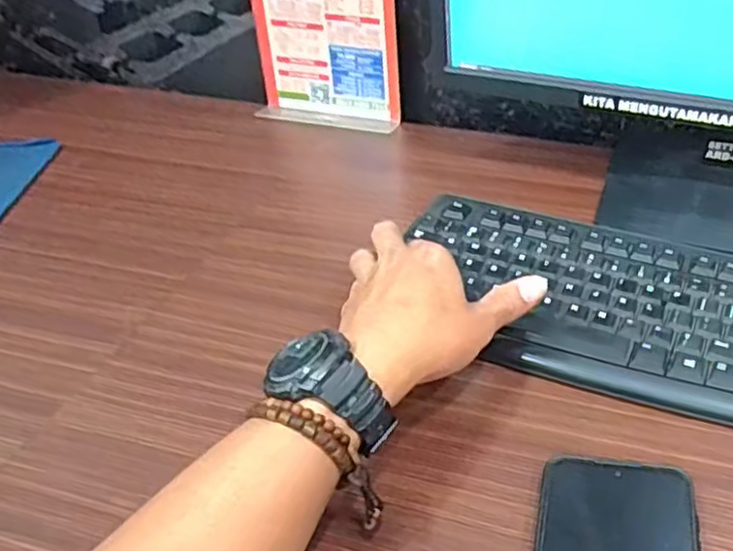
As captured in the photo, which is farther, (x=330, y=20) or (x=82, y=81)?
(x=82, y=81)

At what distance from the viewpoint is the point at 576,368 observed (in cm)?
40.4

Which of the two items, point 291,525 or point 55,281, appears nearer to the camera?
point 291,525

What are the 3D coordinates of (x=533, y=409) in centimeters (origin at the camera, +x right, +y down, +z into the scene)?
(10.4, 8.3, 39.7)

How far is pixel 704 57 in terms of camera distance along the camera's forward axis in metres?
0.48

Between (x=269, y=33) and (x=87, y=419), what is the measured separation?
0.45m

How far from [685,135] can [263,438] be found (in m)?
0.48

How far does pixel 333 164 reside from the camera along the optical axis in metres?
0.70

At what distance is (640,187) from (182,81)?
0.54 meters

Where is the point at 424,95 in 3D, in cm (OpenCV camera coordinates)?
(6.6, -18.6, 72.0)

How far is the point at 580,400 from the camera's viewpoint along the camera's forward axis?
0.40m

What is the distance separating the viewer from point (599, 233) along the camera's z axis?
0.49m

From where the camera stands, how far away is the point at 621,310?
0.42m

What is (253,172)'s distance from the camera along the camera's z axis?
2.257ft

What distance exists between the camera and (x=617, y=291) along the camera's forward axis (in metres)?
0.44

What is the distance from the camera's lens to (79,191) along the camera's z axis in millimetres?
672

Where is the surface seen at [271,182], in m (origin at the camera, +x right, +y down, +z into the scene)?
(-0.079, -0.082, 0.653)

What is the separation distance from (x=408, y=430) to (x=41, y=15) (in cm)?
73.0

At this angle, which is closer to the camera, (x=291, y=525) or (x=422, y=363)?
(x=291, y=525)

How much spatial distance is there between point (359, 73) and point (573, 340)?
40.8cm

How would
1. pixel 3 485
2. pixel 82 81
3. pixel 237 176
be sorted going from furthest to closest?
pixel 82 81
pixel 237 176
pixel 3 485

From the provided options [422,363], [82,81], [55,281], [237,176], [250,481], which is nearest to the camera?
[250,481]

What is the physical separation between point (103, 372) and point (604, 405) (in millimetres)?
316
